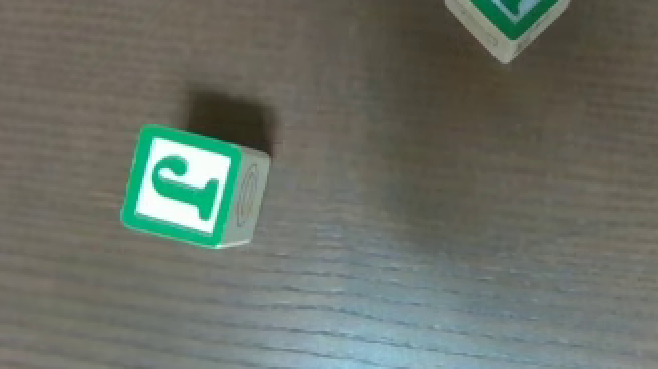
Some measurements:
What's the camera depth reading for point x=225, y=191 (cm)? It's roughly 19.4 cm from the lens.
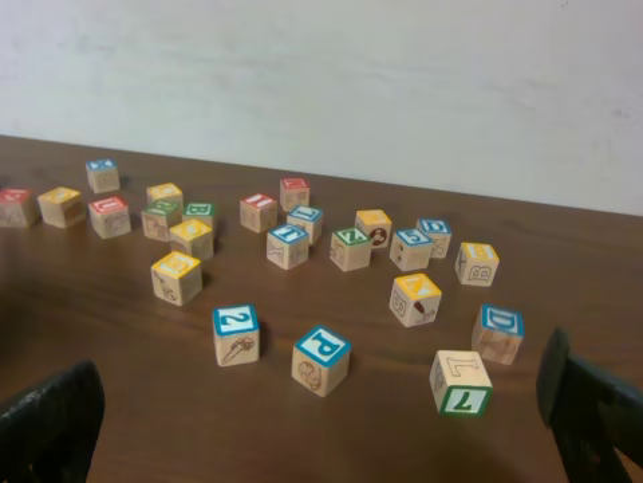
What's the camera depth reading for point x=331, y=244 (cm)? It's roughly 43.2 cm from the lens.
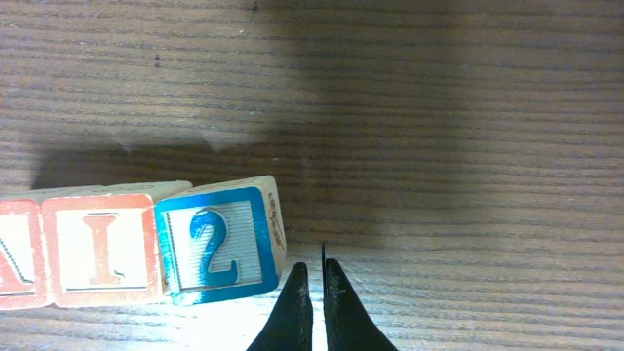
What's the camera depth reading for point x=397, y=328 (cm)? It's roughly 11.8 cm from the lens.
